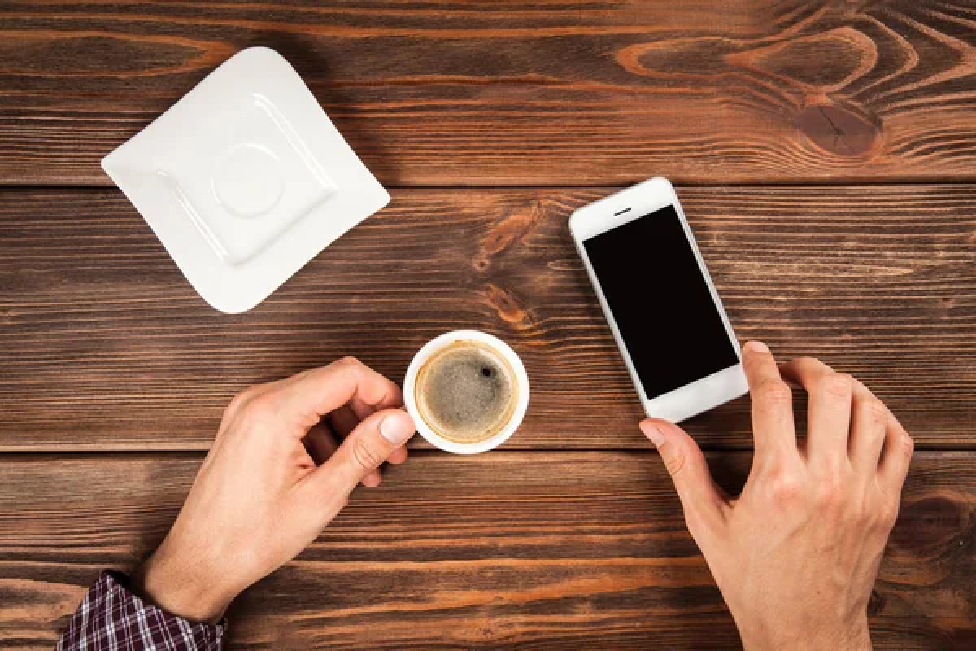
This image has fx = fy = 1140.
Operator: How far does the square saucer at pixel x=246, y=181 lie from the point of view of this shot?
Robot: 60.6 cm
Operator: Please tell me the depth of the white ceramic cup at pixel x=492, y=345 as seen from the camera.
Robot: 58.3 cm
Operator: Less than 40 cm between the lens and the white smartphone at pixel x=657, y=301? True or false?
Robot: false
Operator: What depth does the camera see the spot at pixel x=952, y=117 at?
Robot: 62.1 cm
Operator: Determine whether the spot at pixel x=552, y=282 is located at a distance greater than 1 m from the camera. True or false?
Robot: false
